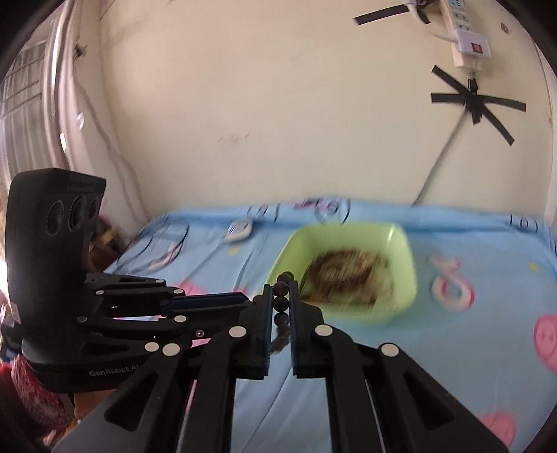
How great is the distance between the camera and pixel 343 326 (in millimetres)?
225

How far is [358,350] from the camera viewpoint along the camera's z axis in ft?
0.211

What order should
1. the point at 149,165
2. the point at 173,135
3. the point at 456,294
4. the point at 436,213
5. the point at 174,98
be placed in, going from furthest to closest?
the point at 149,165, the point at 173,135, the point at 174,98, the point at 436,213, the point at 456,294

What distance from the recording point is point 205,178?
1.778 ft

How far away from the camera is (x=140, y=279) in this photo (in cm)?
13.3

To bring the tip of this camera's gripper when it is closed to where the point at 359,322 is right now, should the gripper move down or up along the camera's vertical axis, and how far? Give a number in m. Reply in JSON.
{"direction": "down", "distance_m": 0.054}

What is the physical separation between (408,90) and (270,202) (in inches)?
15.18

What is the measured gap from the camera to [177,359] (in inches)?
2.40

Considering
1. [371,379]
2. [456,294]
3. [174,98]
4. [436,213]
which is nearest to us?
[371,379]

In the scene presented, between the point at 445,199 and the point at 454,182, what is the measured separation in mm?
40

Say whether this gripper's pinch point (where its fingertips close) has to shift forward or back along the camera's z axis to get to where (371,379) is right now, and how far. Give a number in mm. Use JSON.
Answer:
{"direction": "back", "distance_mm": 69}

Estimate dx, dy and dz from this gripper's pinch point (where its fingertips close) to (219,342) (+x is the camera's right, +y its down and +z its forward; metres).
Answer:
(-0.024, 0.003, -0.057)

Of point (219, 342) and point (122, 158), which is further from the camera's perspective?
point (122, 158)

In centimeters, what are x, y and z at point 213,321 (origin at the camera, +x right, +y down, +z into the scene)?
(-3.8, 4.8, 11.2)

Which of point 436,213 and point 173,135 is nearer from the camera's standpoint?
point 436,213

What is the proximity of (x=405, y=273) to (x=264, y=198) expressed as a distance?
14.29 inches

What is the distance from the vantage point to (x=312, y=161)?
0.404m

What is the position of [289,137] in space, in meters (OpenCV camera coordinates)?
(0.019, -0.201, 0.393)

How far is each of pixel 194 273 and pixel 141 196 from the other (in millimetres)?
566

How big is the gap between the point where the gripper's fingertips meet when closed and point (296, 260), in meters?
0.193

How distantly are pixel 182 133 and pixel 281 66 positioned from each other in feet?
1.055

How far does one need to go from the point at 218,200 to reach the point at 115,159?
1.732 ft

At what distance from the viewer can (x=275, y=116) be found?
0.380 meters

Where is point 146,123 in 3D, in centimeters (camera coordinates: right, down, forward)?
(-42.8, -36.6, 51.3)

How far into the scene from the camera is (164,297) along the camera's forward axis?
11.9cm

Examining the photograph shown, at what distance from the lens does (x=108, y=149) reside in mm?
583

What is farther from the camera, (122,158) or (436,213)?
(122,158)
